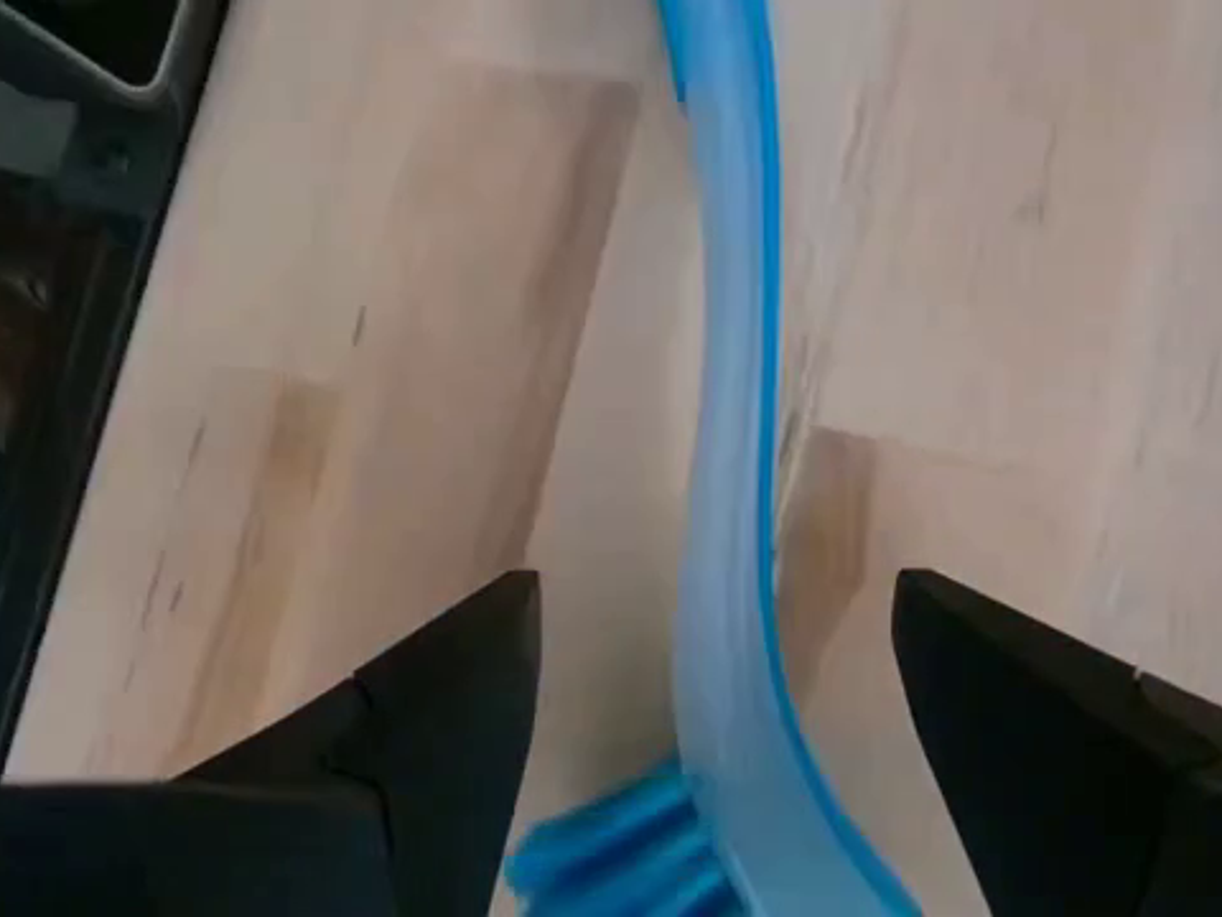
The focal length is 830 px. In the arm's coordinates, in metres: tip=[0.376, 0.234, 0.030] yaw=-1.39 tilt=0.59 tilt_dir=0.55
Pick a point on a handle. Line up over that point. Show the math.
Handle: at (726, 513)
Where the gripper would land: (748, 600)
Gap right in the image ≈ -0.003 m
Gap up in the image ≈ 0.014 m
Image right, in the arm's axes = (cos(yaw), sin(yaw)) = (cos(-1.39), sin(-1.39)) = (0.180, -0.984)
Image up, in the arm's axes = (-sin(yaw), cos(yaw)) = (0.984, 0.180)
Move = gap right × image right + gap up × image up = -0.003 × (0.180, -0.984) + 0.014 × (0.984, 0.180) = (0.013, 0.005) m
New position = tip + move = (0.376, 0.234) + (0.013, 0.005) = (0.389, 0.239) m
Distance to move = √(0.013² + 0.005²) = 0.014 m
Lined up already (within 0.02 m)? 0.014 < 0.02, so yes
